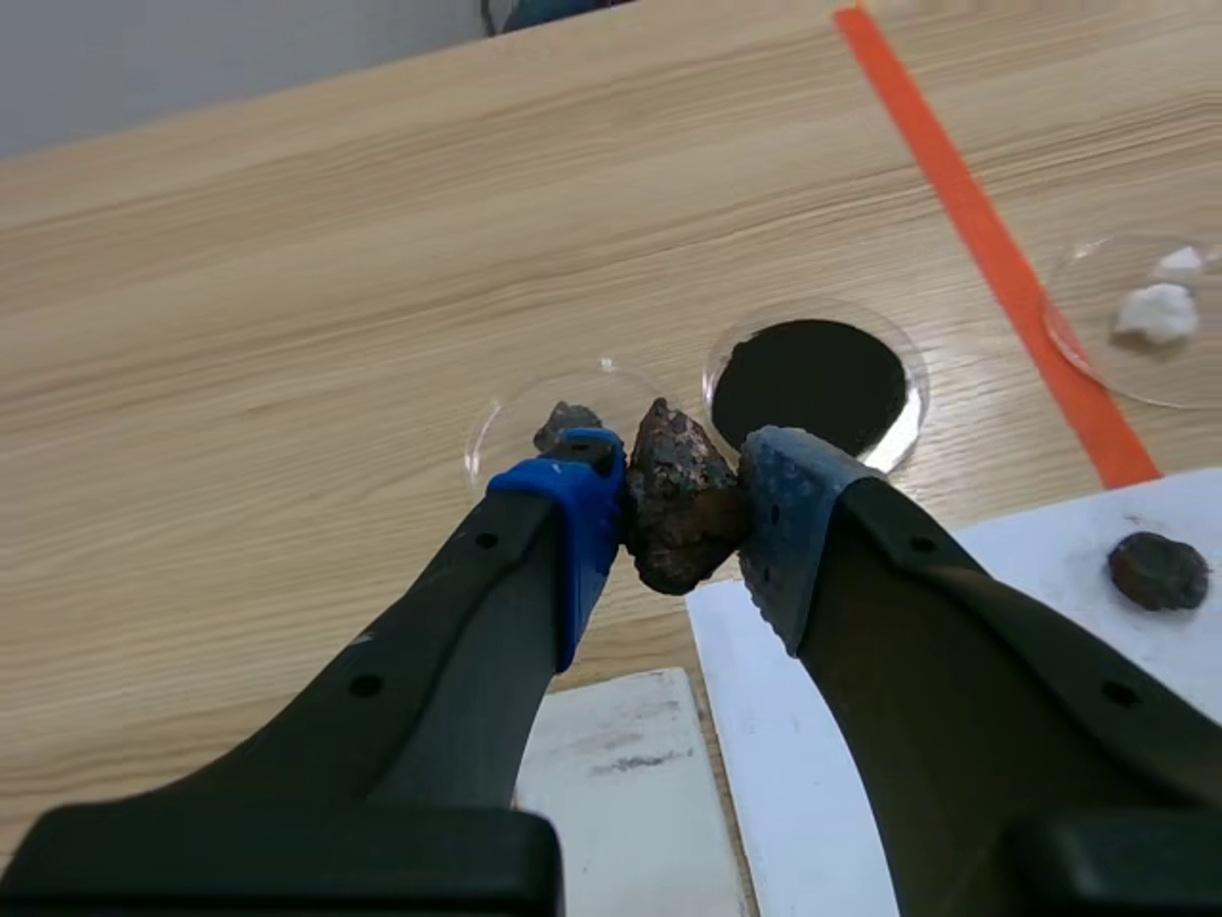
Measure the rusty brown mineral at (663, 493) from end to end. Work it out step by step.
Real span ≈ 2.7 cm
Endpoints: (633, 452), (717, 565)
Span in the image = √((717 - 633)² + (565 - 452)²) = 141 px
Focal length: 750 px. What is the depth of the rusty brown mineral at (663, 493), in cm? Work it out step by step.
Depth = focal length · real span / span in the image = 750 · 2.7 / 141 = 14.4 cm
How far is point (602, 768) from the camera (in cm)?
23.9
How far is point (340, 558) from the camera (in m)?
0.30
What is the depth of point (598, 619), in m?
0.28
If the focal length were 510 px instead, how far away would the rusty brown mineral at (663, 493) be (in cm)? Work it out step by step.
Depth = focal length · real span / span in the image = 510 · 2.7 / 141 = 9.8 cm
